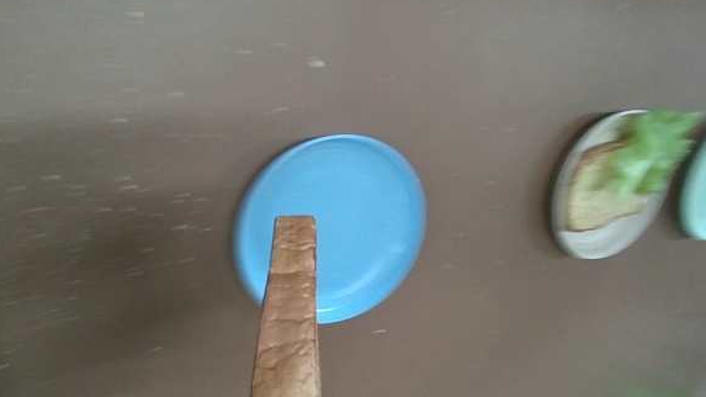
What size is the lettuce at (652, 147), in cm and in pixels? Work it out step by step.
Actual size ≈ 11.5 cm
Endpoints: (630, 194), (671, 110)
Apparent size = √((671 − 630)² + (194 − 110)²) = 93 px
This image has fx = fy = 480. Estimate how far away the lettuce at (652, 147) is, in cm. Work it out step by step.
Depth = focal length × actual size ÷ apparent size = 480 × 11.5 ÷ 93 = 59.4 cm
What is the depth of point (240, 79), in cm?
41.4
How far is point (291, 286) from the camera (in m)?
0.172
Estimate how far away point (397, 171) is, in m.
0.484
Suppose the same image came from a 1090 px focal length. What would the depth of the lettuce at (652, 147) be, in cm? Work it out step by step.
Depth = focal length × actual size ÷ apparent size = 1090 × 11.5 ÷ 93 = 134.8 cm
